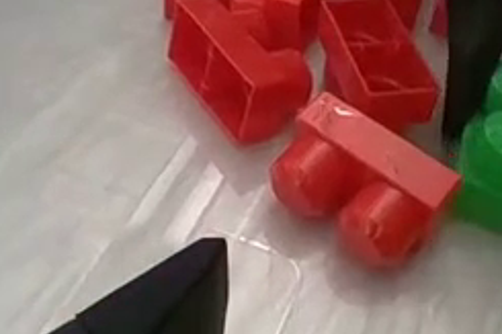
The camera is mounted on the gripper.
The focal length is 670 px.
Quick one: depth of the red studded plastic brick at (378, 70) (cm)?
27.1 cm
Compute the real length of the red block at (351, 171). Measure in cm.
6.1 cm
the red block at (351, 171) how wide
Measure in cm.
3.6 cm
